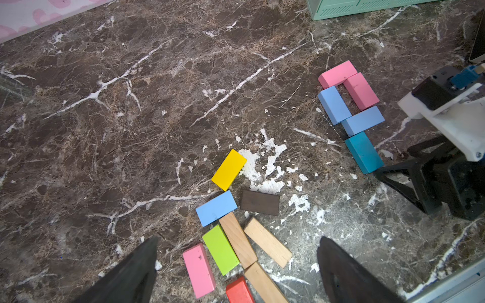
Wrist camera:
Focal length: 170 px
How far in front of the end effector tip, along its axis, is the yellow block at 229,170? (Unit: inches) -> 6.7 in in the pointing direction.
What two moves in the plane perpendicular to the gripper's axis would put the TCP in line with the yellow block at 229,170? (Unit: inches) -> Shift 0.5 in left and 2.5 in down.
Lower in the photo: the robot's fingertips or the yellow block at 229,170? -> The robot's fingertips are lower in the photo.
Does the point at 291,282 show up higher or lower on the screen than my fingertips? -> The point at 291,282 is lower in the image.
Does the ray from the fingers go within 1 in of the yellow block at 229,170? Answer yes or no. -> no
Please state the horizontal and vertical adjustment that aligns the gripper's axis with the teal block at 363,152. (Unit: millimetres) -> Shift 209 mm right and 41 mm down.
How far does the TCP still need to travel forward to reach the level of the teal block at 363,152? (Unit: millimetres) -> The teal block at 363,152: 186 mm.
